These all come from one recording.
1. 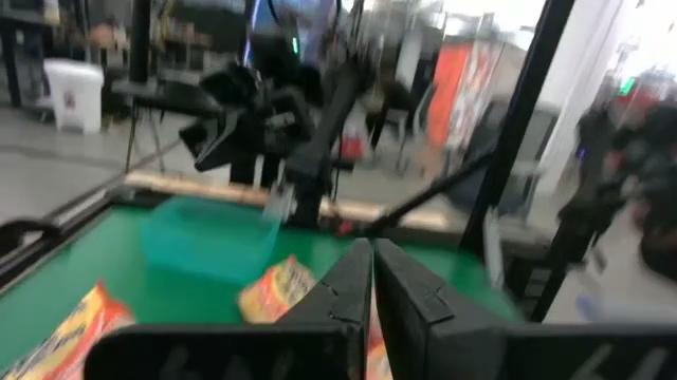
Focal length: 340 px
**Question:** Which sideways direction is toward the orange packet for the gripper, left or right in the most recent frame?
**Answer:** left

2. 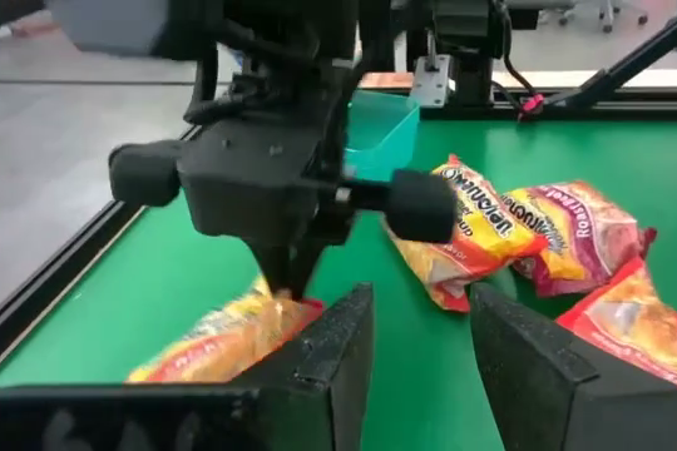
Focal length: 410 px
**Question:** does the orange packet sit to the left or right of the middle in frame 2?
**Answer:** right

